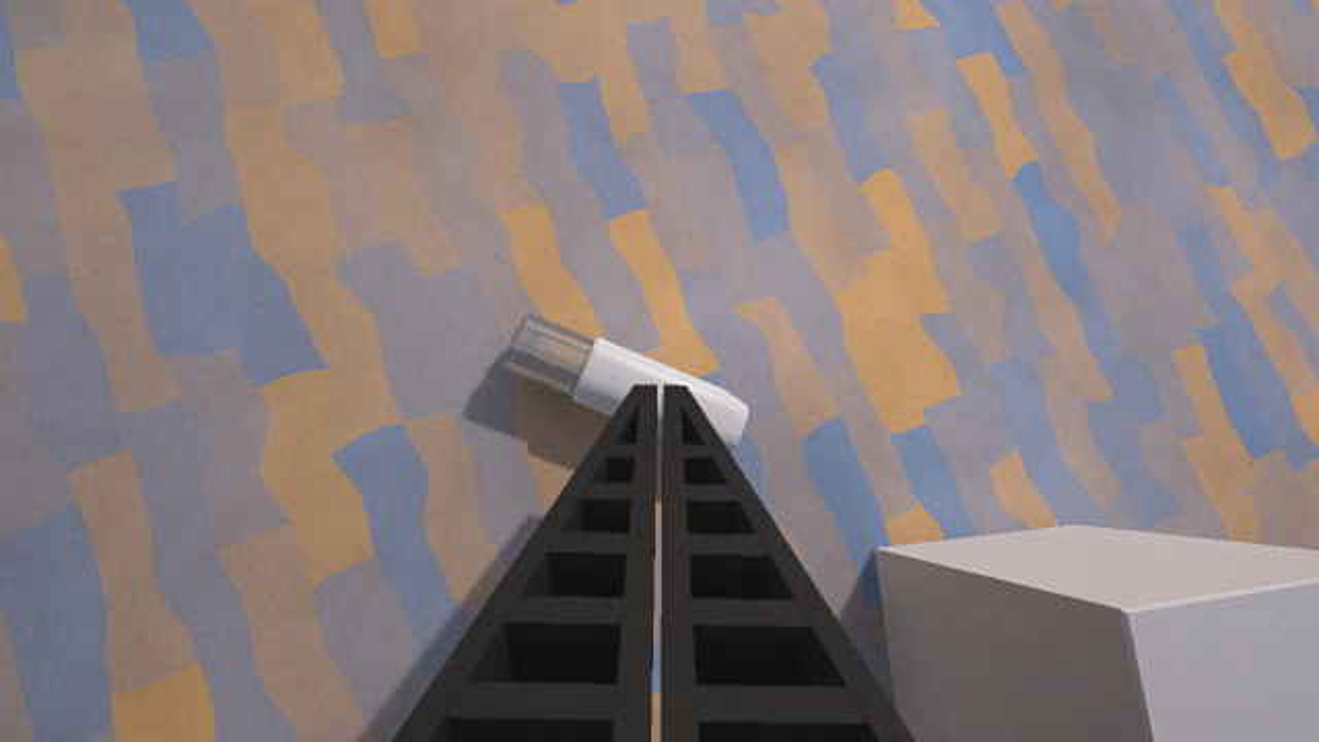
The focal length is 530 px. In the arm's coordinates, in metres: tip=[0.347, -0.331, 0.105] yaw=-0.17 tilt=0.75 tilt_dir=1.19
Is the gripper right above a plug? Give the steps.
Plug: pixel (611, 374)
Spot straight below the gripper: (651, 426)
Offset right in the image ≈ -0.009 m
Offset up in the image ≈ 0.010 m
Image right, in the arm's axes = (cos(yaw), sin(yaw)) = (cos(-0.17), sin(-0.17)) = (0.986, -0.169)
Image up, in the arm's axes = (-sin(yaw), cos(yaw)) = (0.169, 0.986)
Move = offset right × image right + offset up × image up = -0.009 × (0.986, -0.169) + 0.010 × (0.169, 0.986) = (-0.007, 0.011) m
Target = tip + move = (0.347, -0.331) + (-0.007, 0.011) = (0.340, -0.320) m
Distance to move = √((-0.007)² + 0.011²) = 0.013 m
Lined up (within 0.02 m)? 0.013 < 0.02, so yes
